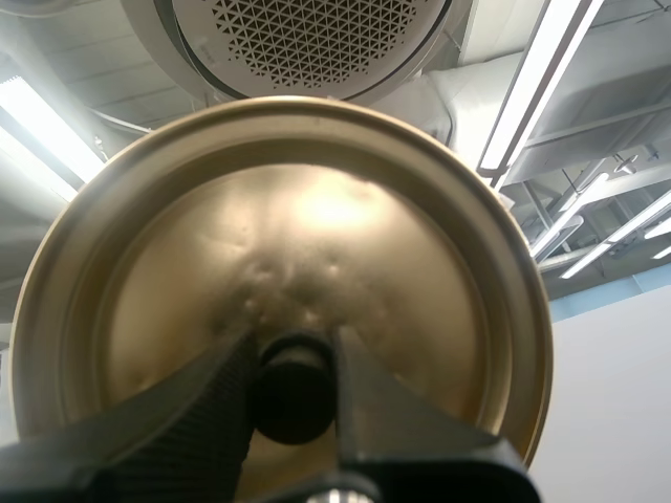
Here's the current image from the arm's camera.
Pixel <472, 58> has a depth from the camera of 223.5 centimeters.
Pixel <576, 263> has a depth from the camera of 526.7 centimeters.
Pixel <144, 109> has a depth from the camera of 243.1 centimeters.
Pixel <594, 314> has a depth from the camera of 59.6 centimeters.
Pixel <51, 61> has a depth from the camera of 202.9 centimeters.
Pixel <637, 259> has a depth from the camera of 534.5 centimeters.
